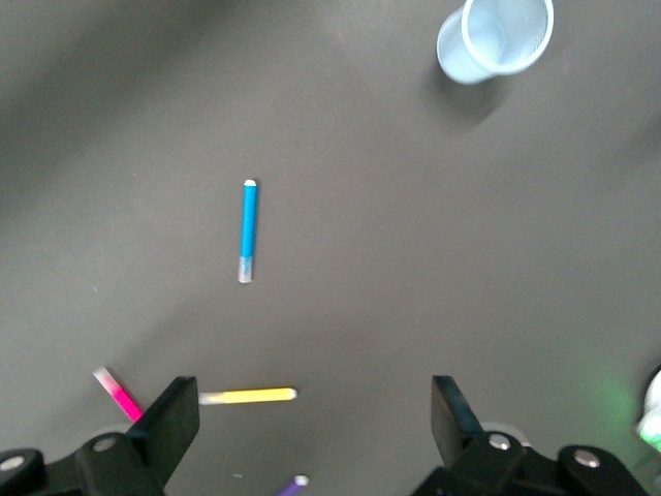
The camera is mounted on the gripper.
Depth to the blue marker at <248, 228>, please. I need it in cm. Reply in plain English.
=> The distance between the camera and the blue marker at <248, 228> comes out to 50.5 cm.
Is the surface at <451, 83> at a shallower depth than the surface at <325, 421>?
=> yes
What's the spatial distance between the surface at <451, 83> and the blue marker at <248, 228>? I need it in cm. Reply in plain English.
=> distance from the surface at <451, 83> to the blue marker at <248, 228> is roughly 30.7 cm
I'd like the distance from the camera to the surface at <513, 117>. I need it in cm. Reply in plain English.
=> The z-distance from the camera to the surface at <513, 117> is 49.1 cm.
Tell me the distance between the camera and the surface at <211, 349>. I need it in cm. Reply in plain English.
=> In camera coordinates, the surface at <211, 349> has a depth of 55.3 cm.
So how far away from us is the surface at <467, 188> in this picture? I need it in cm. Reply in plain English.
=> Judging by eye, the surface at <467, 188> is 50.9 cm from the camera.
